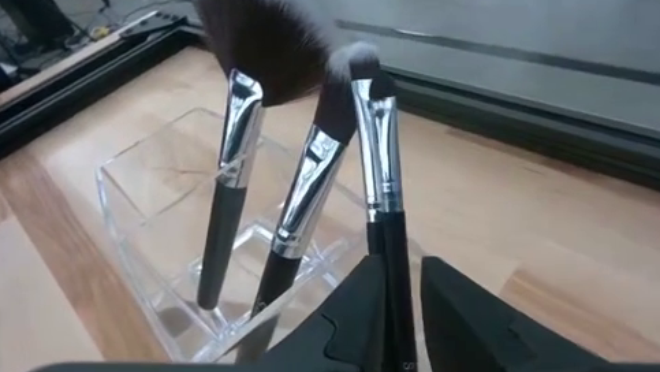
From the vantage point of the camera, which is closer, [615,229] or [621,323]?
[621,323]

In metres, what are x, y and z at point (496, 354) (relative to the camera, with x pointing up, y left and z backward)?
(-0.023, -0.023, -0.060)

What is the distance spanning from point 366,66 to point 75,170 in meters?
0.331

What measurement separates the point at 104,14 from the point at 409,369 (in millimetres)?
4029

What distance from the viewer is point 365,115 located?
0.112 m

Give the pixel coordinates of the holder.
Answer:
[167, 214]

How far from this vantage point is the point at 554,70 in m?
1.656

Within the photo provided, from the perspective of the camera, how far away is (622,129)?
8.32 inches

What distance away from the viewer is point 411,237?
22.3 centimetres

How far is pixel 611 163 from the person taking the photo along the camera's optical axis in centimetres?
21.0

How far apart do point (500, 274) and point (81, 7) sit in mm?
4398

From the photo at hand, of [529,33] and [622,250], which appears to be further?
[529,33]

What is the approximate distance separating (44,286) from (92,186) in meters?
0.090

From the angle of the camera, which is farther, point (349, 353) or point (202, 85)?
point (202, 85)

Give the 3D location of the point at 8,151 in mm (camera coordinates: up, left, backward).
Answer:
(31, 290, -420)

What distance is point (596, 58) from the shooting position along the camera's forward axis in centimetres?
163.1

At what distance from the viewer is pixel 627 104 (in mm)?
1414

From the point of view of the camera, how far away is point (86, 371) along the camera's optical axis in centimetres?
3.6
